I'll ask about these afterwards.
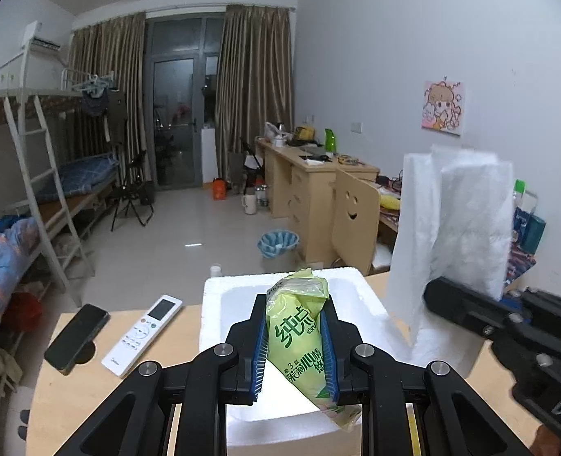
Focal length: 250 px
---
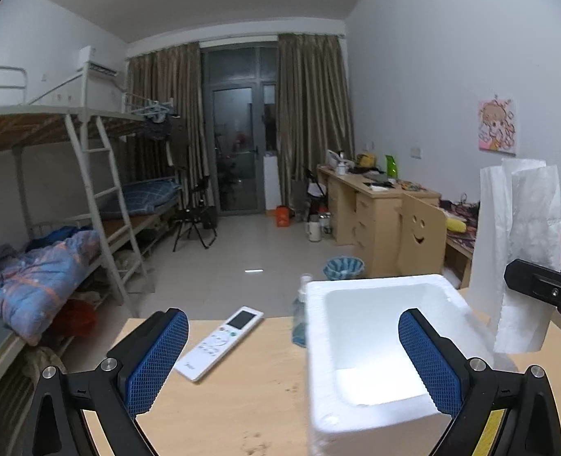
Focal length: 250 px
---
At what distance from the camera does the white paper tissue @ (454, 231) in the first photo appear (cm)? Somewhere near 8.8 cm.
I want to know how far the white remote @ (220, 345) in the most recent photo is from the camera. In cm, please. Looks like 36.4 cm.
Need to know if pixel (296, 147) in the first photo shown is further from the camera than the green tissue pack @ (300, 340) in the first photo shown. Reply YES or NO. YES
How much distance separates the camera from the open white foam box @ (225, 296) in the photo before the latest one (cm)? Close to 24.3 cm.
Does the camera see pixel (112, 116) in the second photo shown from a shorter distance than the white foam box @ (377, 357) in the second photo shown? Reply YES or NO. NO
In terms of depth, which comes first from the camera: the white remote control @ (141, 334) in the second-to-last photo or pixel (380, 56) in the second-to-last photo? Closer: the white remote control @ (141, 334) in the second-to-last photo
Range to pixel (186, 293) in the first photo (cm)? Roughly 152.7 cm from the viewpoint.
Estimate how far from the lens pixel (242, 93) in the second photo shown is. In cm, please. 328.5 cm.
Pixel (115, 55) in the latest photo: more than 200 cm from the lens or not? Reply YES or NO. YES
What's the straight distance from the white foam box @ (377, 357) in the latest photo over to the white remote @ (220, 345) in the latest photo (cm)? Estimated: 24.0 cm.
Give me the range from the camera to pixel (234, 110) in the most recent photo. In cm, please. 335.2 cm or so.
